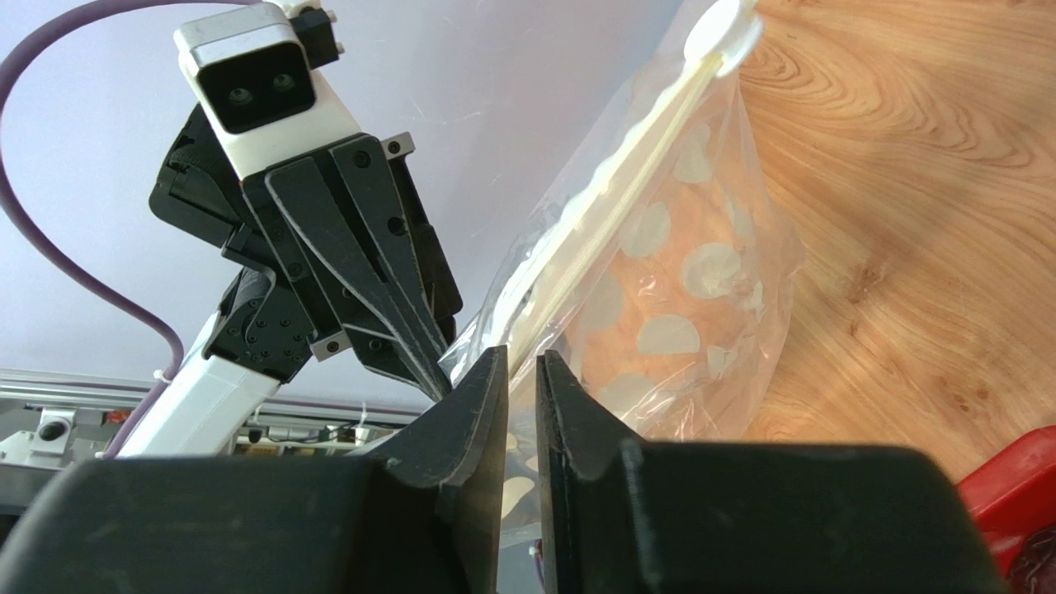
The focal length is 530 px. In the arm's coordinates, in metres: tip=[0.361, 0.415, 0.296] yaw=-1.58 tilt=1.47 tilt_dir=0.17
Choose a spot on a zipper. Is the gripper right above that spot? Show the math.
Zipper: pixel (619, 186)
Where the gripper would land: (621, 376)
Gap right in the image ≈ 0.042 m
Gap up in the image ≈ 0.033 m
Image right, in the arm's axes = (cos(yaw), sin(yaw)) = (cos(-1.58), sin(-1.58)) = (-0.009, -1.000)
Image up, in the arm's axes = (-sin(yaw), cos(yaw)) = (1.000, -0.009)
Move = gap right × image right + gap up × image up = 0.042 × (-0.009, -1.000) + 0.033 × (1.000, -0.009) = (0.033, -0.042) m
Goal = tip + move = (0.361, 0.415) + (0.033, -0.042) = (0.394, 0.373) m
Length of the move = √(0.033² + (-0.042)²) = 0.053 m
Lined up (within 0.02 m)? 0.053 ≥ 0.02, so no
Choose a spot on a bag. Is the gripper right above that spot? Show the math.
Bag: pixel (695, 285)
Where the gripper would land: (621, 376)
Gap right in the image ≈ 0.015 m
Gap up in the image ≈ 0.031 m
Image right, in the arm's axes = (cos(yaw), sin(yaw)) = (cos(-1.58), sin(-1.58)) = (-0.009, -1.000)
Image up, in the arm's axes = (-sin(yaw), cos(yaw)) = (1.000, -0.009)
Move = gap right × image right + gap up × image up = 0.015 × (-0.009, -1.000) + 0.031 × (1.000, -0.009) = (0.031, -0.015) m
Goal = tip + move = (0.361, 0.415) + (0.031, -0.015) = (0.392, 0.400) m
Length of the move = √(0.031² + (-0.015)²) = 0.034 m
Lined up (within 0.02 m)? 0.034 ≥ 0.02, so no
